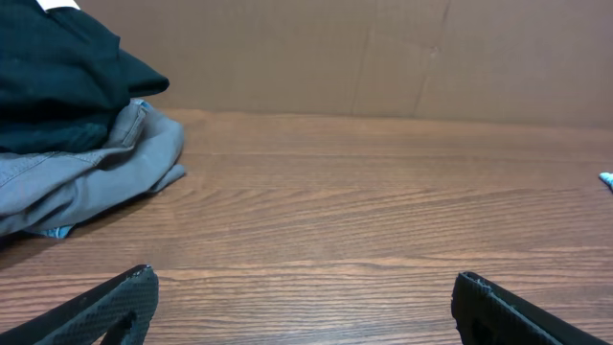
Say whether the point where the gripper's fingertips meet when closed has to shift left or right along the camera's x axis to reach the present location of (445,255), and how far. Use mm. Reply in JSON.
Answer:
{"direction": "right", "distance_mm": 155}

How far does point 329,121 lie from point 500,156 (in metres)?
0.327

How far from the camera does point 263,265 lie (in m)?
0.305

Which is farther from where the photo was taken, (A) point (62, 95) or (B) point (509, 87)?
(B) point (509, 87)

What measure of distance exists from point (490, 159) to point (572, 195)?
0.128 m

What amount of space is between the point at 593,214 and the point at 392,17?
1.452 feet

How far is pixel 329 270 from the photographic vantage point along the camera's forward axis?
30.9 cm

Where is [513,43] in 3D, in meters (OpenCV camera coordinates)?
(0.419, -0.264, 0.626)

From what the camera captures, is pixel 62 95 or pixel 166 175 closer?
pixel 62 95

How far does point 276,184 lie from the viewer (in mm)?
420

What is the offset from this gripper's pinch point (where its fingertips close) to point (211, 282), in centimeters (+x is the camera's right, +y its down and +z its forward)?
(-8.7, 6.5, 18.7)

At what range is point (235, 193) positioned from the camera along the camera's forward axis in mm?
394

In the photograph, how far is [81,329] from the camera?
0.214ft

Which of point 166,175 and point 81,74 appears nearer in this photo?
point 81,74

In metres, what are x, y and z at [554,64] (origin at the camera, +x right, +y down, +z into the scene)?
(0.537, -0.237, 0.671)

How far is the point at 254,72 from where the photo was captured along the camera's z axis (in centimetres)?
56.6

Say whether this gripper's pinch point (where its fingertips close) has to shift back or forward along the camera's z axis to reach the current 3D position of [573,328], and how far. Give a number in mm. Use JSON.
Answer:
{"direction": "back", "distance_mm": 33}

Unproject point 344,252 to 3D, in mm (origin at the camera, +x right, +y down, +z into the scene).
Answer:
(39, 84, 331)

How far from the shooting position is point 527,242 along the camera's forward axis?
379 mm

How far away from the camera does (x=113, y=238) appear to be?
31.1cm

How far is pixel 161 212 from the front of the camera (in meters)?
0.349

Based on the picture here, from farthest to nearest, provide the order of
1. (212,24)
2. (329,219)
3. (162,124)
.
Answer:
(212,24), (162,124), (329,219)

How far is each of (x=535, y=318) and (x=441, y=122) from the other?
682 millimetres

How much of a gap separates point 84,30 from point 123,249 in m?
0.230

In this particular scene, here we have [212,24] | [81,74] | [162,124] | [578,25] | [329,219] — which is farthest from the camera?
[578,25]

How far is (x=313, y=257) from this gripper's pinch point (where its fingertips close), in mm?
232

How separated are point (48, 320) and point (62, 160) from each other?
28.4 centimetres
